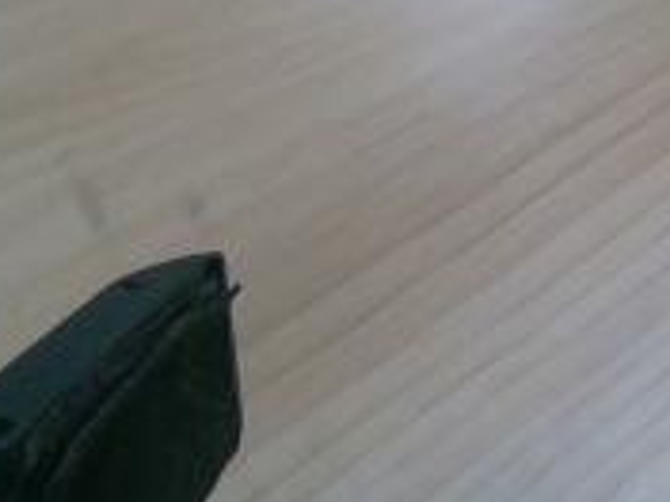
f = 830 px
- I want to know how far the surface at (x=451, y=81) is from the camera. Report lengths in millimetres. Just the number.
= 222
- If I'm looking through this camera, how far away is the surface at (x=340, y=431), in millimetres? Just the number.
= 172
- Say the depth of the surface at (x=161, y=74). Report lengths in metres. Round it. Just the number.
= 0.24
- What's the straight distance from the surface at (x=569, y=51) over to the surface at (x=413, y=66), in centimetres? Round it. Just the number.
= 4
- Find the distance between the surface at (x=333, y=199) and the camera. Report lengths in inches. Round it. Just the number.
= 8
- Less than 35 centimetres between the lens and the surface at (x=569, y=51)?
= yes
